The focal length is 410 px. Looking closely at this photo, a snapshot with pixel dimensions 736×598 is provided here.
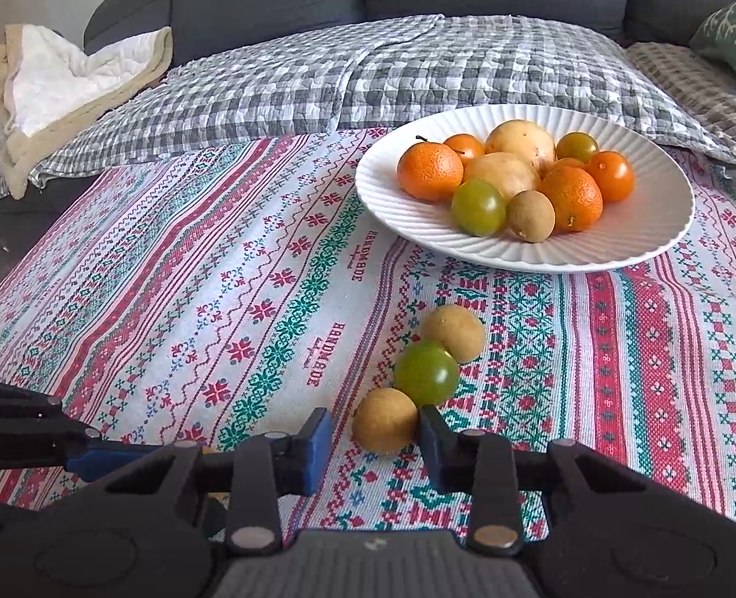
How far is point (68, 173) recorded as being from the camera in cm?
60.7

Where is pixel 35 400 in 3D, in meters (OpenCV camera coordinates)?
(-0.143, 0.041, 0.130)

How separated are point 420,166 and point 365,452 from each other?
155mm

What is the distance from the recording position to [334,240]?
26.7 centimetres

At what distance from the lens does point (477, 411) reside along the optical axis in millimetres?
165

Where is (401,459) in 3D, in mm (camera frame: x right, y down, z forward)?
(13, 63, 154)

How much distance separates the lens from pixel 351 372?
193 millimetres

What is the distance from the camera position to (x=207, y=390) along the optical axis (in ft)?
0.65

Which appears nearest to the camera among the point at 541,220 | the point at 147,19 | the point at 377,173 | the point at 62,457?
the point at 62,457

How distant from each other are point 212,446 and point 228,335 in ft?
0.23

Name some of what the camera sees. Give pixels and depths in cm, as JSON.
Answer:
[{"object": "green round fruit", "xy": [427, 372], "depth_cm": 16.1}, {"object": "white ribbed plate", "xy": [654, 222], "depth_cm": 18.1}]

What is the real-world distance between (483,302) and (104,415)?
215 millimetres

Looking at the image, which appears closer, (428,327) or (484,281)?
(428,327)

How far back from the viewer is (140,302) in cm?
26.1

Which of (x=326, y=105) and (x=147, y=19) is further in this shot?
(x=147, y=19)

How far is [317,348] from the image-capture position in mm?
207

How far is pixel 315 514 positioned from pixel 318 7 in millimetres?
983

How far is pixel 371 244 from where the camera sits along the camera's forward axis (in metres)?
0.25
